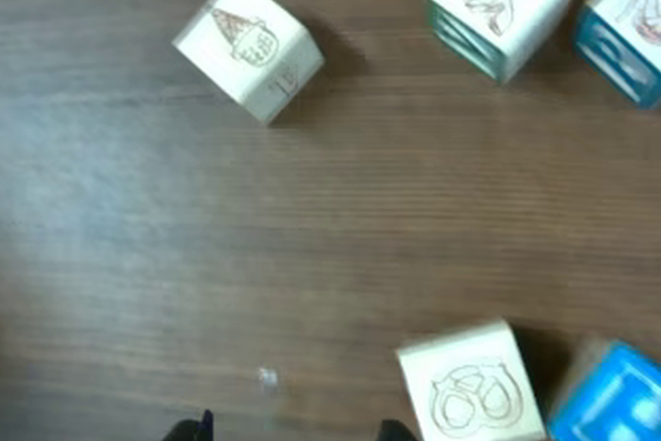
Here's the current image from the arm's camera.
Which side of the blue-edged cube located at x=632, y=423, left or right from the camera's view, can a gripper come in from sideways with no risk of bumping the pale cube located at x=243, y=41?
Right
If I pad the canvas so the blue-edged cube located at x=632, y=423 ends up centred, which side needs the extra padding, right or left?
Right
